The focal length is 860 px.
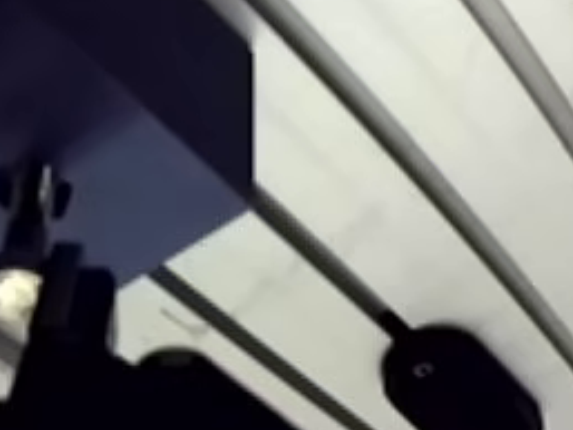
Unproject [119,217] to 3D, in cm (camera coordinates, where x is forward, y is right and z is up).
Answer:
(19.9, -3.9, -0.1)

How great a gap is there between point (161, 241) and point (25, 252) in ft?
0.138

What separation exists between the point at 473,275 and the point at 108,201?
6.66 inches

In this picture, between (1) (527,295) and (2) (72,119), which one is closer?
(2) (72,119)

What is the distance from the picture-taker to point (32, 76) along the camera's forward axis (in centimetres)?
17.2

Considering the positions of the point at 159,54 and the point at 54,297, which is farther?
the point at 159,54

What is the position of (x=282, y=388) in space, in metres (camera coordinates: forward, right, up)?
(0.359, -0.001, -0.074)

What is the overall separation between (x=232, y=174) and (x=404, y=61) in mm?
87

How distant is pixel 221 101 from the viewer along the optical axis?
21.3cm

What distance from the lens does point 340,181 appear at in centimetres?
28.7

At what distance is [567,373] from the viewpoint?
0.364m

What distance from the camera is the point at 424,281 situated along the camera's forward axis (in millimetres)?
321

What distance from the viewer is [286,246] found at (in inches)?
12.02

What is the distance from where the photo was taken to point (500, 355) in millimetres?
352

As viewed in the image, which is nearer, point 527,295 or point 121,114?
point 121,114

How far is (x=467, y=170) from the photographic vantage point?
287 millimetres

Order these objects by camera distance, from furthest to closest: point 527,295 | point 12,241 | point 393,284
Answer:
point 527,295
point 393,284
point 12,241

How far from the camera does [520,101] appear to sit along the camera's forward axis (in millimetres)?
270

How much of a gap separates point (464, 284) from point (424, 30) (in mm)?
112

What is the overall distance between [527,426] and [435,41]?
0.629ft

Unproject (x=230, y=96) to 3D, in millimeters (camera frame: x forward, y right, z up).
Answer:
(219, -14, 30)

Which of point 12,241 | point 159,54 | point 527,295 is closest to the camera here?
point 12,241

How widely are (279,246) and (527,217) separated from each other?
9.1cm
